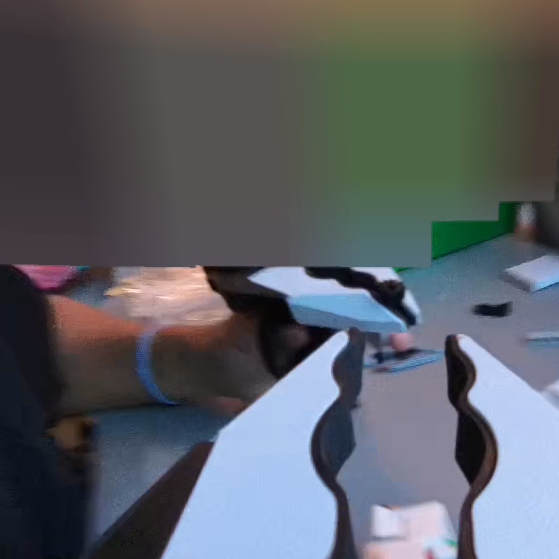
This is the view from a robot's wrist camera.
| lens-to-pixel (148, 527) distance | 0.079 meters |
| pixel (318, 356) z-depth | 0.121 meters |
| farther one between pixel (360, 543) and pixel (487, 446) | Pixel (360, 543) |
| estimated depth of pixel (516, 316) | 0.436 meters |
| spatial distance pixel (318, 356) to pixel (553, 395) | 0.278 meters |
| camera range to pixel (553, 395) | 0.322 meters |
